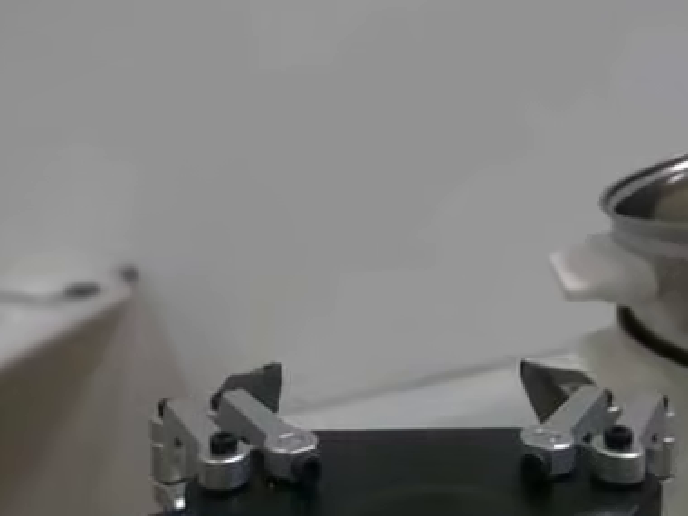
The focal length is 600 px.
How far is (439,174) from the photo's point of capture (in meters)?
0.655

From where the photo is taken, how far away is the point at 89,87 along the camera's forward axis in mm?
689

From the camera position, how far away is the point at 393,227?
67.5 centimetres

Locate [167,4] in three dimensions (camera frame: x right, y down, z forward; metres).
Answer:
(-0.195, -0.281, 0.655)

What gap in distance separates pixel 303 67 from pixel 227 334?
0.326m

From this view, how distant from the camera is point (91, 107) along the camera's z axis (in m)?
0.693

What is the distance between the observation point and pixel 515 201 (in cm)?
65.0

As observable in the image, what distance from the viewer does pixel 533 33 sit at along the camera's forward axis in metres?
0.608

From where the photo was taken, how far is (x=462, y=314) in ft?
2.254

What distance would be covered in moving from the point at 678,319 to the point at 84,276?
663 millimetres

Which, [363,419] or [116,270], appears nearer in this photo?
[363,419]

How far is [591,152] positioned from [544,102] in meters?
0.075

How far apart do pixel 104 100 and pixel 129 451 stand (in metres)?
0.439

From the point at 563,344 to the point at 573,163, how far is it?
208 mm

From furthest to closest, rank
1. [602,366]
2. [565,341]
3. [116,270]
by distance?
1. [116,270]
2. [565,341]
3. [602,366]

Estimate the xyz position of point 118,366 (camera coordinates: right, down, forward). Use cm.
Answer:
(-28.0, 13.5, 75.9)

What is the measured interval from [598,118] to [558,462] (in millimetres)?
552

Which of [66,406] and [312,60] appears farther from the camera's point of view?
[66,406]

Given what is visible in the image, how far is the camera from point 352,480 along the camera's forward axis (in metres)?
0.155

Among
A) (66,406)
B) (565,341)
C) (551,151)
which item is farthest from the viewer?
(66,406)

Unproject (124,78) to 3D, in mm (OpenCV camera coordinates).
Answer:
(-251, -205, 681)

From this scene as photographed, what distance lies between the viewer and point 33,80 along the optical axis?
69.6 centimetres
